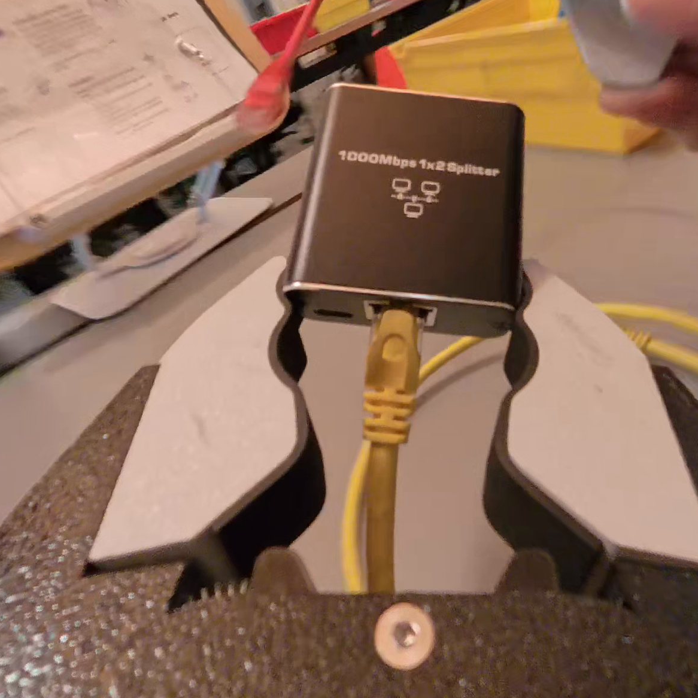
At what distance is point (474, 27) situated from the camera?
515 mm

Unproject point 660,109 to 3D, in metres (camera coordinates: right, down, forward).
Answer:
(0.099, -0.076, 0.133)

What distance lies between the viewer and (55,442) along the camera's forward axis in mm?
347

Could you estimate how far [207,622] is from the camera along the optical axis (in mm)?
55

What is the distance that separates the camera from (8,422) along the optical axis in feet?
1.288

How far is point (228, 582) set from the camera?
7.1 centimetres

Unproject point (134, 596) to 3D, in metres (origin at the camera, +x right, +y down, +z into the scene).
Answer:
(-0.024, 0.028, 0.063)

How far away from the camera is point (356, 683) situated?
4.9 cm

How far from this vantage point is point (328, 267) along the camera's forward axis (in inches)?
4.15

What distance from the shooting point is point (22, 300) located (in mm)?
3049

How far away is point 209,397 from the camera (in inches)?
3.43
